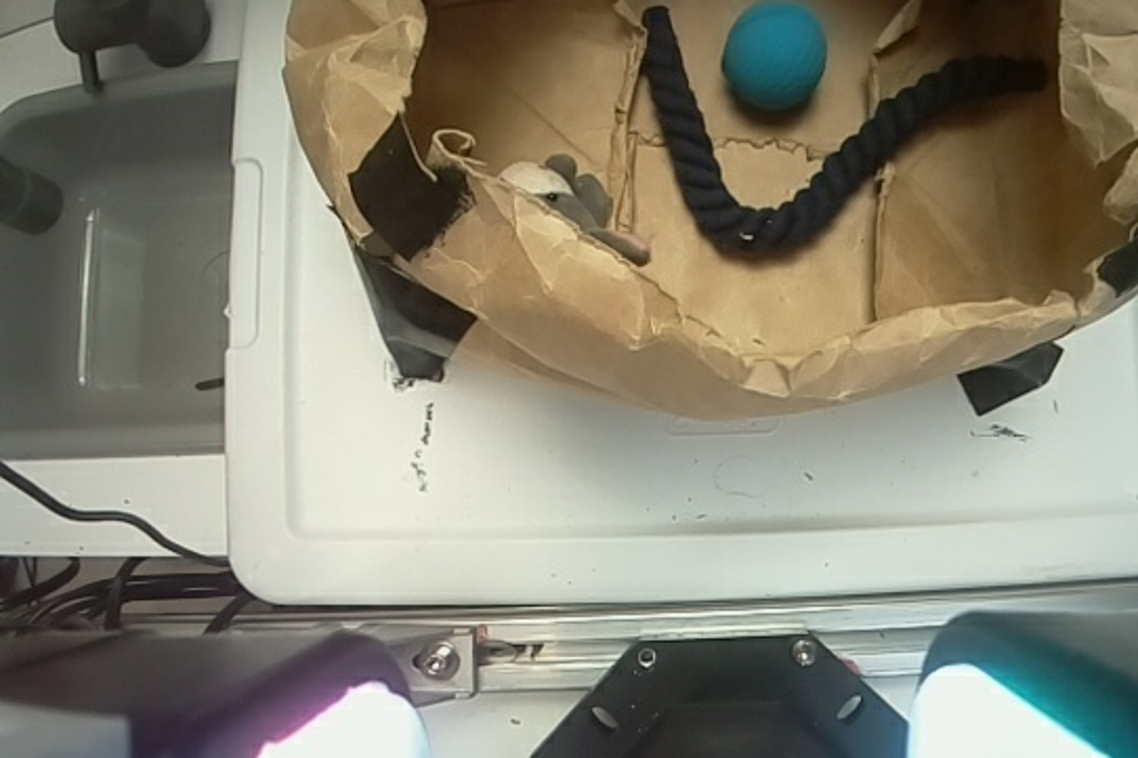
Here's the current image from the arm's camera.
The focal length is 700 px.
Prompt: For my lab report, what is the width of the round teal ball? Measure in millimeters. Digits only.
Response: 40

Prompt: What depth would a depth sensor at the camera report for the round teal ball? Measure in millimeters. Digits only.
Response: 257

